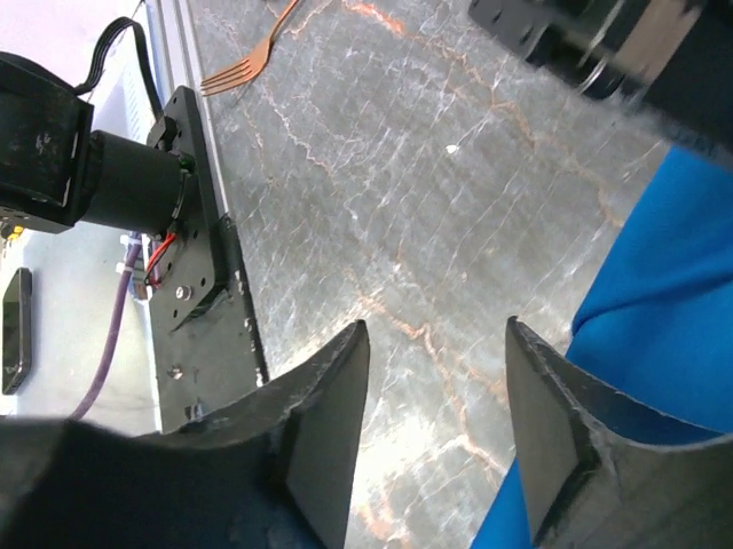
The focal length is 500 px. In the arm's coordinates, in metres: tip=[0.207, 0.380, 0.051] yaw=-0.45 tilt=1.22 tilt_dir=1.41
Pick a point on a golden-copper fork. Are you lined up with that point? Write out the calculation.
Golden-copper fork: at (243, 71)
Going straight down, the gripper lands at: (512, 343)
Error right in the picture: about -0.211 m
Error up in the picture: about 0.206 m
Picture right, in the arm's axes = (cos(yaw), sin(yaw)) = (cos(-0.45), sin(-0.45)) = (0.900, -0.435)
Picture up, in the arm's axes = (-sin(yaw), cos(yaw)) = (0.435, 0.900)
Move = error right * picture right + error up * picture up = -0.211 * (0.900, -0.435) + 0.206 * (0.435, 0.900) = (-0.100, 0.277) m
New position = tip + move = (0.207, 0.380) + (-0.100, 0.277) = (0.107, 0.657) m
Distance to move = sqrt((-0.100)^2 + 0.277^2) = 0.294 m
Lined up (within 0.02 m)? 0.294 >= 0.02, so no
